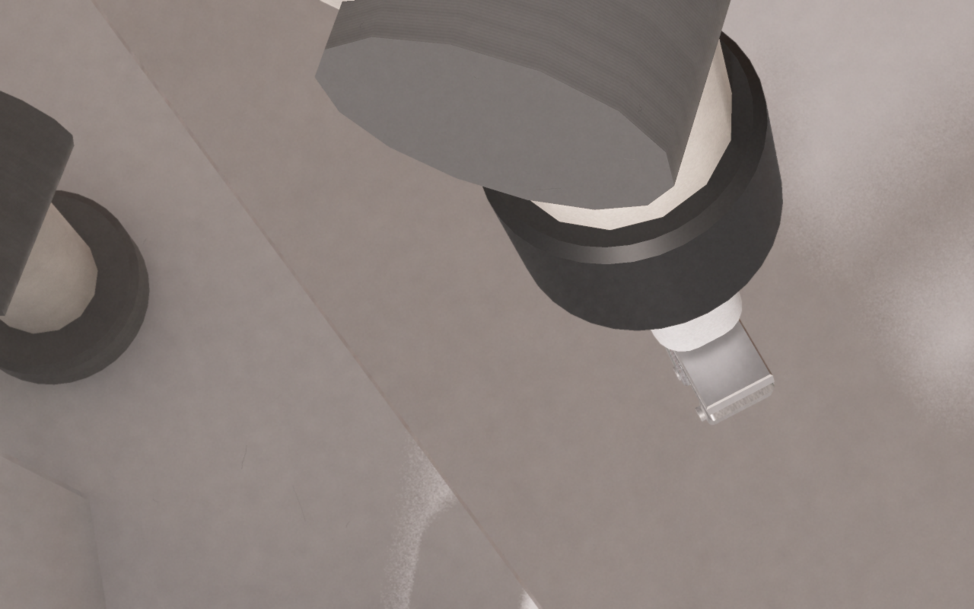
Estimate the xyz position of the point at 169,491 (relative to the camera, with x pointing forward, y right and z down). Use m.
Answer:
(0.803, -0.164, 0.097)

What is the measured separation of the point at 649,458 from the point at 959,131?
478mm

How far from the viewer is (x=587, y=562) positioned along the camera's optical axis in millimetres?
1503

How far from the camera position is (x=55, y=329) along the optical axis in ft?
2.574

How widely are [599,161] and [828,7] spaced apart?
1.414 metres

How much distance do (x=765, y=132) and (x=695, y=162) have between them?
26mm

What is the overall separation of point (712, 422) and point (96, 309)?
42.7 cm

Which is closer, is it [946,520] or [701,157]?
[701,157]

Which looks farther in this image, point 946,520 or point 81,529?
point 946,520

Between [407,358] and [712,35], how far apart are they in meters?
1.254

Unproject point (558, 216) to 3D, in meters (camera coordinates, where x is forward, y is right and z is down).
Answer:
(0.370, 0.017, -0.021)

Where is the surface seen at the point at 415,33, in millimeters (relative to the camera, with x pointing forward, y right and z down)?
(278, -13, -49)

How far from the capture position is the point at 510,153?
31.8 cm

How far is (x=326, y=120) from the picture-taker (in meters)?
1.608

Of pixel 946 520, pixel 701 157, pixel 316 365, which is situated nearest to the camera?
pixel 701 157

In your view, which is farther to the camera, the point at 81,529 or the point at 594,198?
the point at 81,529

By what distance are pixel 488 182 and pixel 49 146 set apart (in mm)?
363

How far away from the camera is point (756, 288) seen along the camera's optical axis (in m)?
1.572

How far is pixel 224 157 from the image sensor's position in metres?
1.597

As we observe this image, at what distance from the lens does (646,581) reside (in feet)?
4.921

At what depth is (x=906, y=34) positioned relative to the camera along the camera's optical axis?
5.385ft

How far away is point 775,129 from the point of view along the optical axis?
1614 mm

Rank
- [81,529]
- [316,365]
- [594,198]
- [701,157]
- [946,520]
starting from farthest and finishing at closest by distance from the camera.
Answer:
[946,520]
[316,365]
[81,529]
[701,157]
[594,198]
